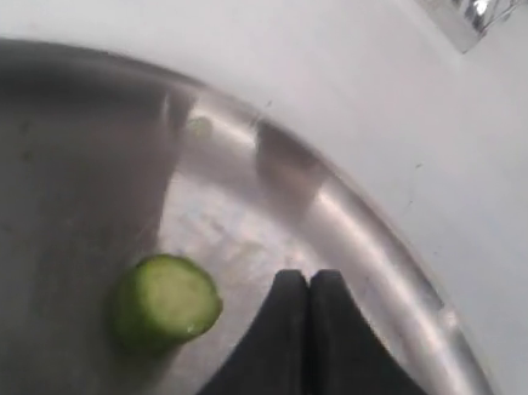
Question: How wide is the green vegetable where the fingers would close on it?
A. 2.8 cm B. 1.3 cm
Answer: A

